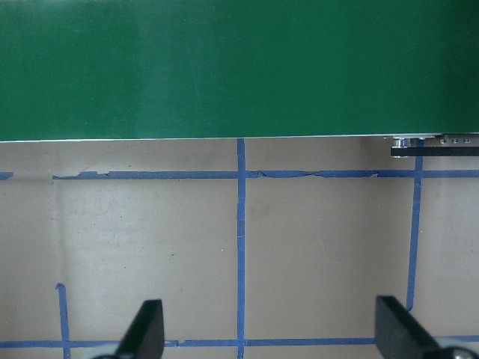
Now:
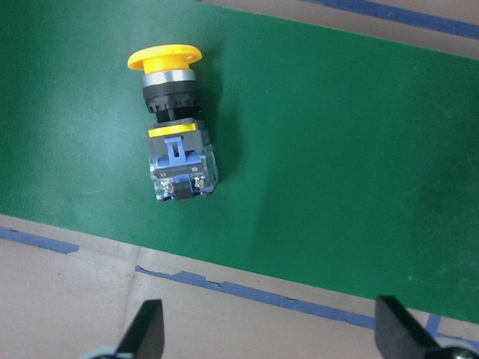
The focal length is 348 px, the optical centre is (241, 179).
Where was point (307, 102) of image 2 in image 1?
[102, 39]
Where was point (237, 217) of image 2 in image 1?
[82, 111]
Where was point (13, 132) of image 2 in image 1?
out of view
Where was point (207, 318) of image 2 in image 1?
[106, 199]
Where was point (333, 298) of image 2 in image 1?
[180, 166]
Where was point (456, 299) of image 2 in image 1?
[211, 127]
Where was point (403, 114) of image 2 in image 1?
[153, 34]
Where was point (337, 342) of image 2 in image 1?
[190, 194]
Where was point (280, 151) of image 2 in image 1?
[95, 69]
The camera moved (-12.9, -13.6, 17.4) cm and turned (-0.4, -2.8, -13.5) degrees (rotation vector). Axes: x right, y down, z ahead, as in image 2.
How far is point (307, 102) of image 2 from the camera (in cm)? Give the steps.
Same point in image 1: (102, 39)
Lens distortion: small
Without the rotation = (102, 39) rotated by (0.4, 2.8, 13.5) degrees = (157, 12)
Parallax in x = 157 - 307 = -150 px
Pixels from centre = 157 - 241 = -84 px
Depth = (focal length * move right - pixels from centre * move ahead) / parallax = (348 * (-12.9) - (-84) * 17.4) / (-150) = (-4489.2 - (-1461.6)) / (-150) = -3027.6 / (-150) = 20.2 cm
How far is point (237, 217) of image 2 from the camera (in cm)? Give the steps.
Same point in image 1: (82, 111)
Lens distortion: small
Without the rotation = (82, 111) rotated by (0.4, 2.8, 13.5) degrees = (122, 77)
Parallax in y = 77 - 217 = -140 px
Pixels from centre = 77 - 179 = -102 px
Depth = (focal length * move down - pixels from centre * move ahead) / parallax = (348 * (-13.6) - (-102) * 17.4) / (-140) = (-4732.8 - (-1774.8)) / (-140) = -2958 / (-140) = 21.1 cm
